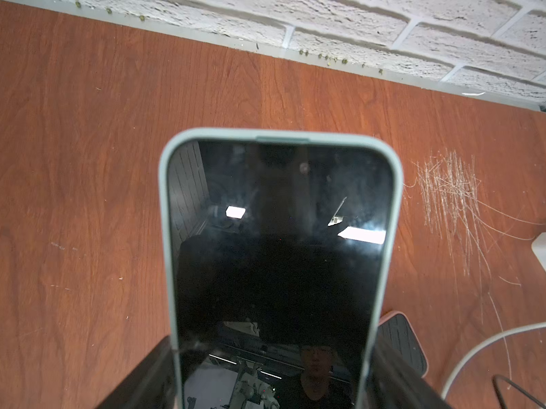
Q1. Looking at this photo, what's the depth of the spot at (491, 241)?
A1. approximately 13.6 in

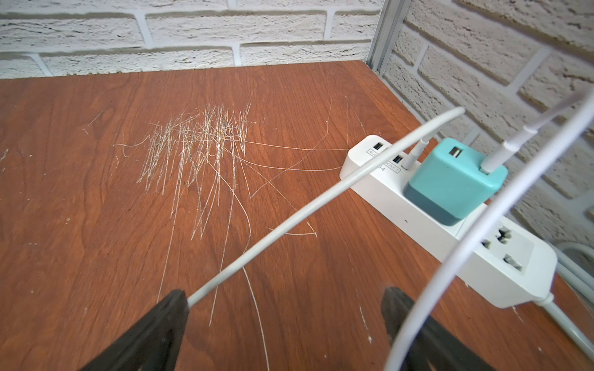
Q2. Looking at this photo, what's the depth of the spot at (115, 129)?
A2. approximately 10.4 in

